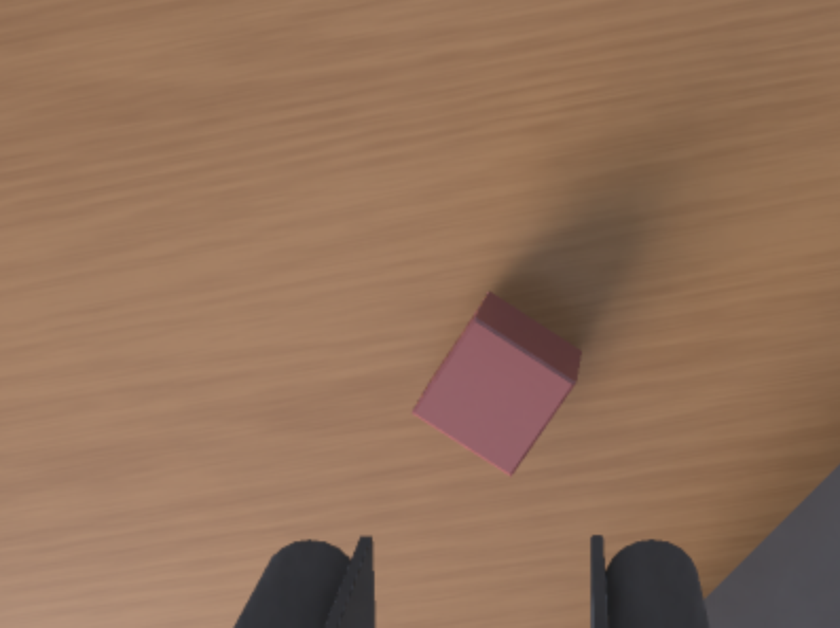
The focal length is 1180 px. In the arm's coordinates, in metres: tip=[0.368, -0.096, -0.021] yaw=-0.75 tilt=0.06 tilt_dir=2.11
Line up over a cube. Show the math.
Cube: at (500, 383)
Where the gripper would land: (537, 385)
Error right in the image ~ -0.006 m
Error up in the image ~ 0.000 m
Image right, in the arm's axes = (cos(yaw), sin(yaw)) = (cos(-0.75), sin(-0.75)) = (0.732, -0.682)
Image up, in the arm's axes = (-sin(yaw), cos(yaw)) = (0.682, 0.732)
Move = error right * image right + error up * image up = -0.006 * (0.732, -0.682) + 0.000 * (0.682, 0.732) = (-0.004, 0.004) m
Target = tip + move = (0.368, -0.096) + (-0.004, 0.004) = (0.364, -0.092) m
Distance to move = sqrt((-0.004)**2 + 0.004**2) = 0.006 m
Lined up before moving (within 0.02 m)? 0.006 < 0.02, so yes
